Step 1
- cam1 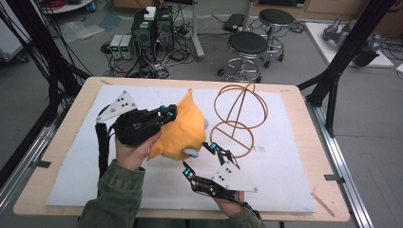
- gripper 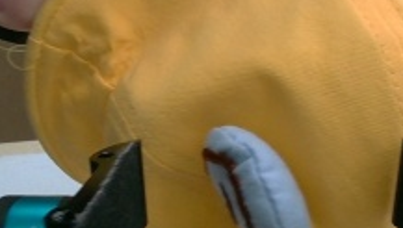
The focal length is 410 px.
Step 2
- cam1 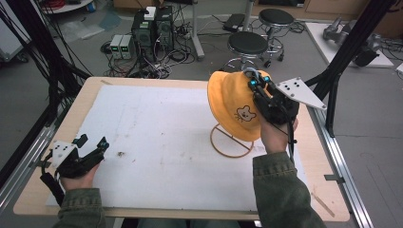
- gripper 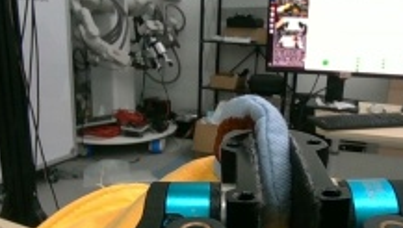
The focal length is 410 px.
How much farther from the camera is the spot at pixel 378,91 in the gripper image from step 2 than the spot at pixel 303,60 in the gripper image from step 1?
251.3 centimetres

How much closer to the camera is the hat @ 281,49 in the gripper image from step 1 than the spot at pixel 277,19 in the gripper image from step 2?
164.0 centimetres

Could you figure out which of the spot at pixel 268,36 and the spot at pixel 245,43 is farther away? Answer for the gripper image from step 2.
The spot at pixel 245,43

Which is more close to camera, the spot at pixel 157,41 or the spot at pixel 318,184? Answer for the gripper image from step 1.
The spot at pixel 318,184

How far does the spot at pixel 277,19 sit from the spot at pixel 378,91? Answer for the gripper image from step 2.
Approximately 123.9 centimetres

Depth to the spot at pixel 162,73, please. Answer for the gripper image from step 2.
Approximately 364.5 centimetres

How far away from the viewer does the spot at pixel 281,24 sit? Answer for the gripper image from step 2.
Approximately 175.8 centimetres

